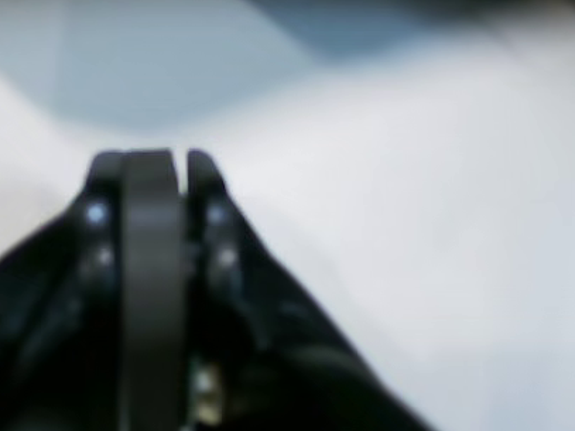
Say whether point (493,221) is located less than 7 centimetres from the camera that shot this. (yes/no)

No

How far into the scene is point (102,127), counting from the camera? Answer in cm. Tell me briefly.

That's 13.7 centimetres.

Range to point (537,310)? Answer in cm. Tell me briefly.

13.8 centimetres.

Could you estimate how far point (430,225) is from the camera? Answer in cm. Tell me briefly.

Depth: 13.9 centimetres.

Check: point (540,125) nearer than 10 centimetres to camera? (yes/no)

No

